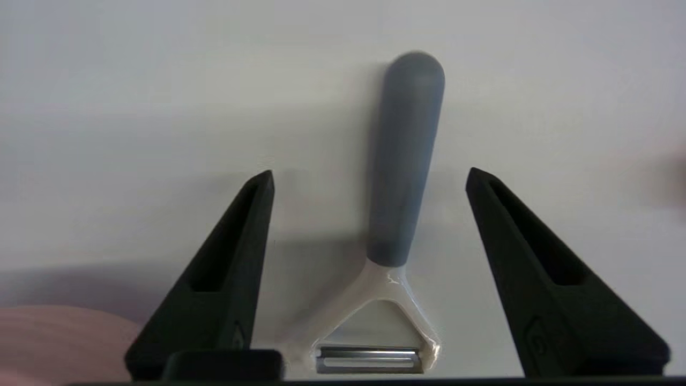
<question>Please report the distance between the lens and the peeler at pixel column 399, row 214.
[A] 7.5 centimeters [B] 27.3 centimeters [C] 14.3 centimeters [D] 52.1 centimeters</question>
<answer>C</answer>
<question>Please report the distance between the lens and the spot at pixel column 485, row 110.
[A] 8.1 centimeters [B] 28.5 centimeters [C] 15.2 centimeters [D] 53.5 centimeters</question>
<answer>C</answer>
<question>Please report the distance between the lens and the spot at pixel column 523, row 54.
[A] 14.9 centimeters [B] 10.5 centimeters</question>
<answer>A</answer>
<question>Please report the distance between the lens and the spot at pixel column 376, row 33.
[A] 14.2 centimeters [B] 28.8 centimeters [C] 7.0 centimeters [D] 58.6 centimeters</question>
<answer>A</answer>
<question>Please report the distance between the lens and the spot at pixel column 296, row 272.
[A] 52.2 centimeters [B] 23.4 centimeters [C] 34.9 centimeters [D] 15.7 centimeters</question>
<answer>D</answer>
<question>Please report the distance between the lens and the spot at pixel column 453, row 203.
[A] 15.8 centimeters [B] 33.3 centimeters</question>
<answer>A</answer>
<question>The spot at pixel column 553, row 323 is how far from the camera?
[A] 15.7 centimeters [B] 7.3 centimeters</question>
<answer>B</answer>
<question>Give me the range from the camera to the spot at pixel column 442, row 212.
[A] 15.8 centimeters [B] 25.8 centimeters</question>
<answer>A</answer>
